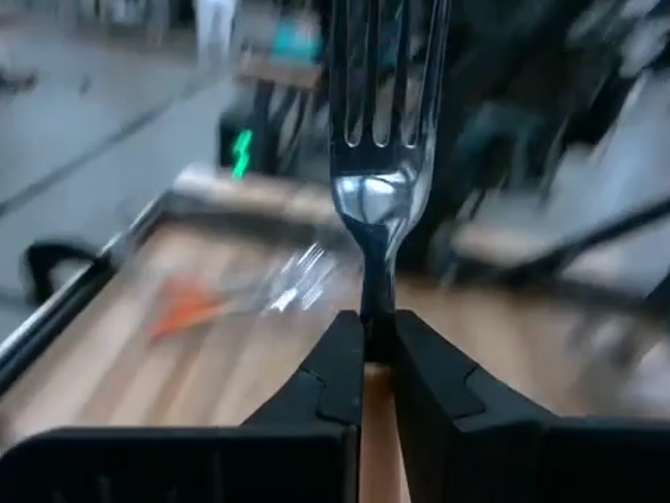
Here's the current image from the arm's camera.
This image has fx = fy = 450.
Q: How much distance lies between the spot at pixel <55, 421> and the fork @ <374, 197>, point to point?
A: About 406 millimetres apart.
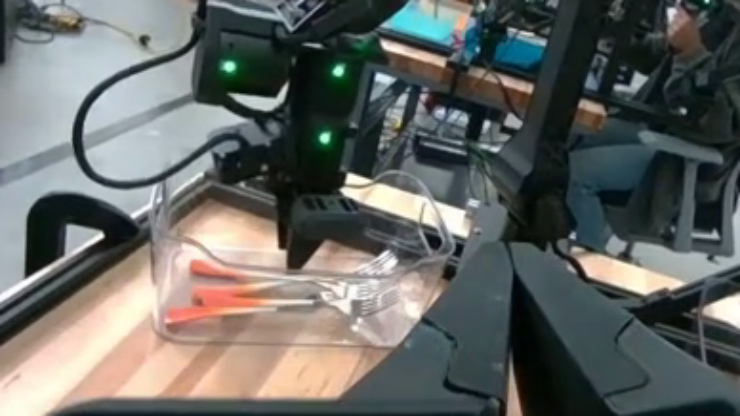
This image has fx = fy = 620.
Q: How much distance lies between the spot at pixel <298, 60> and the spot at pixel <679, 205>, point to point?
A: About 1447 millimetres apart.
